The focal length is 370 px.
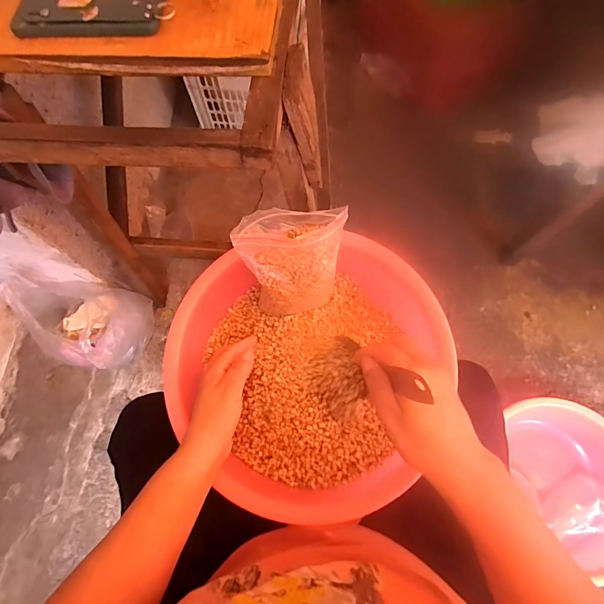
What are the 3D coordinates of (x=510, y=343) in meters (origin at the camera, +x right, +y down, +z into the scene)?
(0.527, 0.104, 0.946)

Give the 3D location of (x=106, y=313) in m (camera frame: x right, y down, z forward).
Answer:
(-0.430, 0.024, 0.793)

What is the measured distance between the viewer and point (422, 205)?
42.41 inches

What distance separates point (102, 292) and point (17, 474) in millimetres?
474

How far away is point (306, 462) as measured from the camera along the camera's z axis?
1.371 feet

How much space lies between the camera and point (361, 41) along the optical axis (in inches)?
50.01

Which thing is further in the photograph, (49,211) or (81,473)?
(81,473)

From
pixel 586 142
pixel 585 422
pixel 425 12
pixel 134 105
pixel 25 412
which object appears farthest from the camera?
pixel 425 12

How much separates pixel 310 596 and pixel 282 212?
1.076 feet

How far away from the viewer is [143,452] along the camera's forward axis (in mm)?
504

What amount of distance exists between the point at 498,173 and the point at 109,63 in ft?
3.238

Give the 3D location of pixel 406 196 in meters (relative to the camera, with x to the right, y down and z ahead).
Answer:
(0.313, -0.321, 1.103)

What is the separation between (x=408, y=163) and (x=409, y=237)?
10.10 inches

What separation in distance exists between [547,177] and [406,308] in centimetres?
74.7

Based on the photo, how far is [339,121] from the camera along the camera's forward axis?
1.185m

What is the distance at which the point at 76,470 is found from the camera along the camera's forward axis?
852 mm

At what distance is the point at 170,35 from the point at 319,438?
0.466 metres

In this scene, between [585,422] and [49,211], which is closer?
[49,211]

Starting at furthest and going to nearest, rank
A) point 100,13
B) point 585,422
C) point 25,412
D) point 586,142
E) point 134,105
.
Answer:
point 134,105 → point 25,412 → point 585,422 → point 586,142 → point 100,13

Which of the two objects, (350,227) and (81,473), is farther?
(350,227)

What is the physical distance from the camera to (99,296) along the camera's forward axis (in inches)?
32.96

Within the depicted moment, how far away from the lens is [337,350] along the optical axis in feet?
1.357

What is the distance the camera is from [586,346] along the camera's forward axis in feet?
3.086
